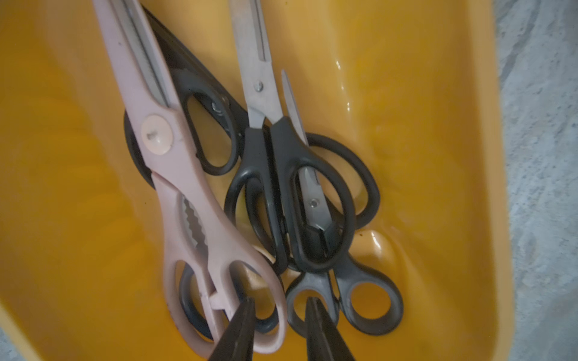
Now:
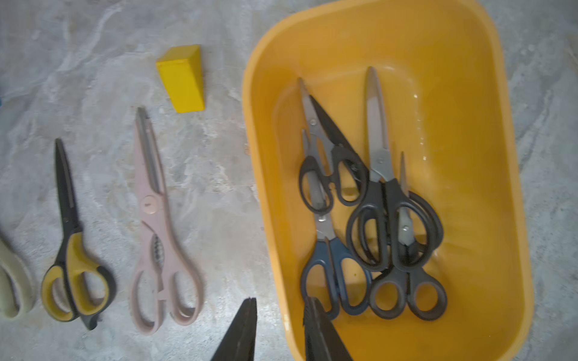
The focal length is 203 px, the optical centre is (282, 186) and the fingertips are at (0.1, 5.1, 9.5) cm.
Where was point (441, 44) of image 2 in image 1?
out of view
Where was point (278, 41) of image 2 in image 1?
out of view
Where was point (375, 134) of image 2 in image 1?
[246, 37]
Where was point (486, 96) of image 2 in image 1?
out of view
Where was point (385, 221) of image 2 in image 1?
[275, 197]
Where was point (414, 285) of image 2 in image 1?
[346, 287]
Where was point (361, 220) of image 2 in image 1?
[248, 197]
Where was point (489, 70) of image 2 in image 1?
out of view
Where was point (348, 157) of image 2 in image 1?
[196, 88]
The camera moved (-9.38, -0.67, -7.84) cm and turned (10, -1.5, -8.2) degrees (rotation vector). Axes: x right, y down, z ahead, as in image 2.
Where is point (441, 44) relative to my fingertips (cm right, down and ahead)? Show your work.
In image 1: out of view, so can't triangulate
Estimated depth: about 15.4 cm
Right of the camera: about 12.1 cm
Down from the camera: about -10.1 cm
Offset = (right, down, depth) - fingertips = (12.1, -10.1, 15.4) - (0.1, 5.1, 9.5) = (12.0, -15.2, 5.9) cm
Would closing now pinch that exact spot? no
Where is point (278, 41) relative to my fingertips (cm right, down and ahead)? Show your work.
In image 1: out of view, so can't triangulate
Estimated depth: about 13.9 cm
Right of the camera: about -0.3 cm
Down from the camera: about -9.3 cm
Offset = (right, down, depth) - fingertips = (-0.3, -9.3, 13.9) - (0.1, 5.1, 9.5) = (-0.4, -14.4, 4.4) cm
Would closing now pinch that exact spot? no
